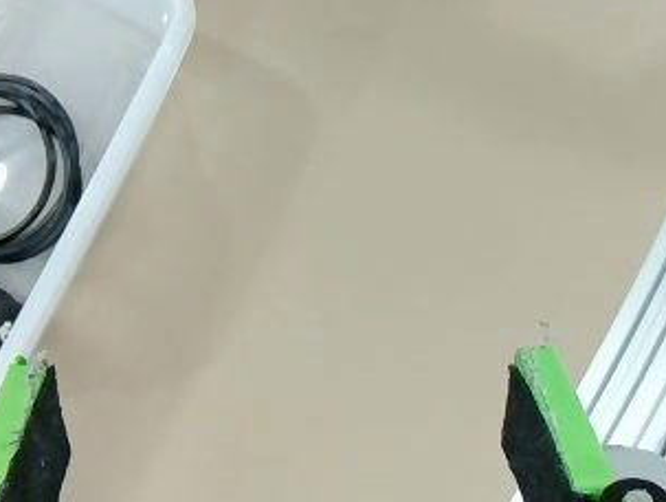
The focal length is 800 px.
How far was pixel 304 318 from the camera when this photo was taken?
0.540 metres

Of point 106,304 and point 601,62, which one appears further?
point 601,62

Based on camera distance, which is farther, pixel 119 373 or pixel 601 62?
pixel 601 62

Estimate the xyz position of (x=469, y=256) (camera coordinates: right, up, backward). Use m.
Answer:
(0.095, -0.005, -0.553)

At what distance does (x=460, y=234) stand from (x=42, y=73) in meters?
0.317

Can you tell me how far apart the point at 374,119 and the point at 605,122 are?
6.93 inches

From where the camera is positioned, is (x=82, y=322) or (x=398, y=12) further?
(x=398, y=12)

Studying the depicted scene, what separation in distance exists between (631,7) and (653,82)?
0.205 ft

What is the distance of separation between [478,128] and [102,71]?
27.0 cm

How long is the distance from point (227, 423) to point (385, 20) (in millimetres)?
306

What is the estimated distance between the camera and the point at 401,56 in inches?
22.15

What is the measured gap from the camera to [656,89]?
1.892 feet

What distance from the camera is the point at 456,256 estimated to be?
552mm

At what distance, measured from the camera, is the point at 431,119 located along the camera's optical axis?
56.0 cm

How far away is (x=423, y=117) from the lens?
55.9cm

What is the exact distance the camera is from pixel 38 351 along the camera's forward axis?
52.2 centimetres

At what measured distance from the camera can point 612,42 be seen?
57.8cm

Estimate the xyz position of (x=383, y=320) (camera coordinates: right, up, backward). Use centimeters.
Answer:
(3.5, -4.8, -54.4)

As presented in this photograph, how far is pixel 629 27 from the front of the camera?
580 millimetres

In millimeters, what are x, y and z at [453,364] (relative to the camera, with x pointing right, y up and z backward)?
(83, -79, -545)

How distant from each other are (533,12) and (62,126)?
353 mm
